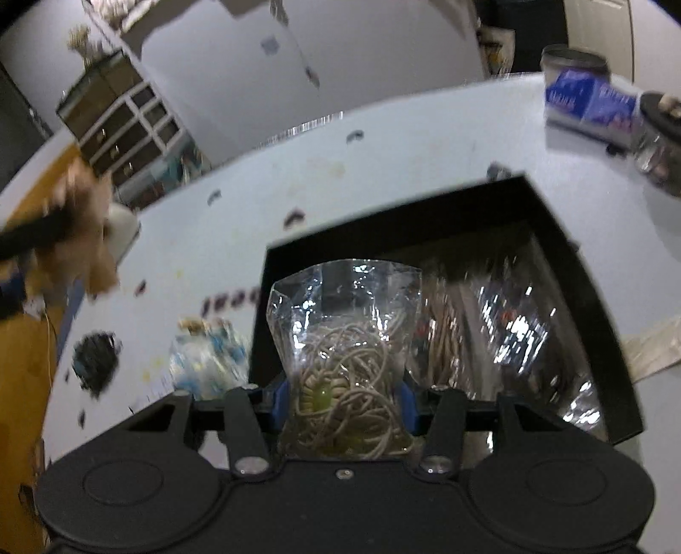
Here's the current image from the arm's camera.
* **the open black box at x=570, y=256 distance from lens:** 147 millimetres.
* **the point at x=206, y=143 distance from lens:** 1136 millimetres.
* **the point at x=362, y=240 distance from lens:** 236 millimetres.
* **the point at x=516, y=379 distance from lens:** 172 millimetres.
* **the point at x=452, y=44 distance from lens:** 786 millimetres.
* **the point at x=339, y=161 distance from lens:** 408 millimetres.
